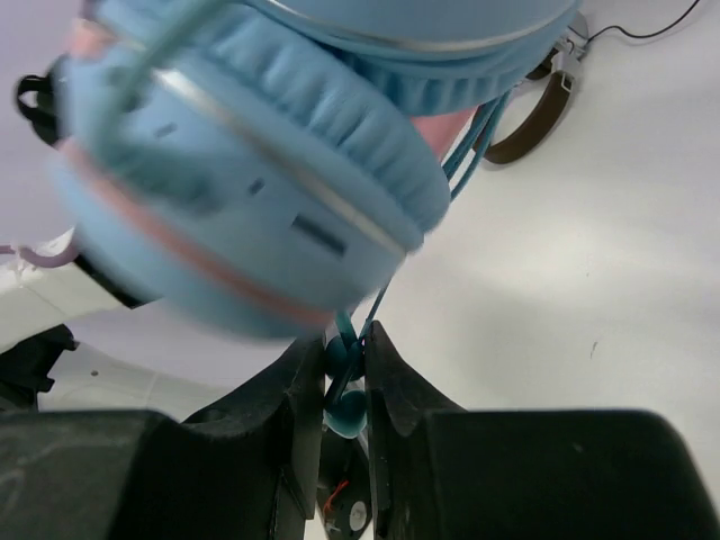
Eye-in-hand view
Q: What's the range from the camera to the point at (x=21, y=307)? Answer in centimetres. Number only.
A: 33.7
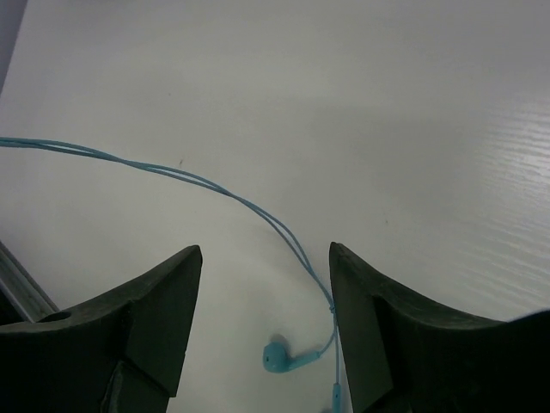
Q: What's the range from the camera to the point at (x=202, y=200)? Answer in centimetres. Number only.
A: 25.5
